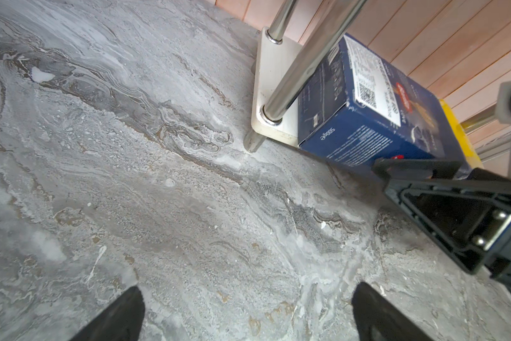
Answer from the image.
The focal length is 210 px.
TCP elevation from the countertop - 13.5 centimetres
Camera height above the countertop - 23.5 centimetres
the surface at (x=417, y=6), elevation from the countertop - 15.6 centimetres
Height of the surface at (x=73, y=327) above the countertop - 0.0 centimetres
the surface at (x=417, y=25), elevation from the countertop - 13.5 centimetres
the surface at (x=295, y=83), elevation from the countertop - 11.9 centimetres
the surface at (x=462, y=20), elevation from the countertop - 17.6 centimetres
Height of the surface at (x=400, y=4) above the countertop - 14.5 centimetres
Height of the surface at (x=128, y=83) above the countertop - 0.0 centimetres
